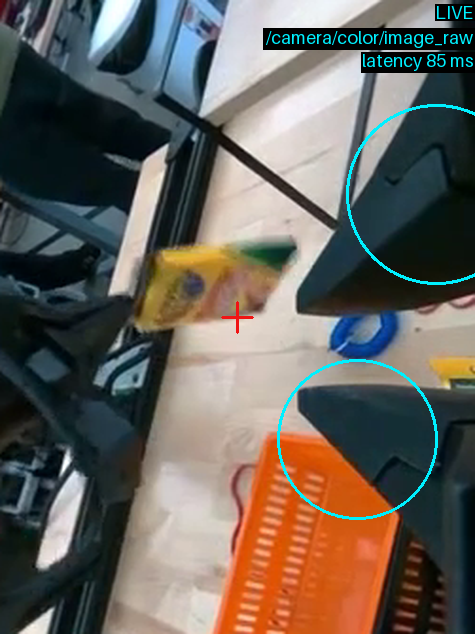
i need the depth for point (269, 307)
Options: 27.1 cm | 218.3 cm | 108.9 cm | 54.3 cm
54.3 cm
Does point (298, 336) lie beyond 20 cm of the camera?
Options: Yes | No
Yes
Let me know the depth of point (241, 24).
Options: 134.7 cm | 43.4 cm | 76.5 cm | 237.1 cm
43.4 cm
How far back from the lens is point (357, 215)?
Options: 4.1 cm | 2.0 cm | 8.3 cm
8.3 cm
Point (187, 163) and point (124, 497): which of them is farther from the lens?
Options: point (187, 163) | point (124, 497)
point (187, 163)
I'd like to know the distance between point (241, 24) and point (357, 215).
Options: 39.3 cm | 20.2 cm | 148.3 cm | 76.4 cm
39.3 cm
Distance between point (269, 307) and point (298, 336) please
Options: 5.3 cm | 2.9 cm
5.3 cm
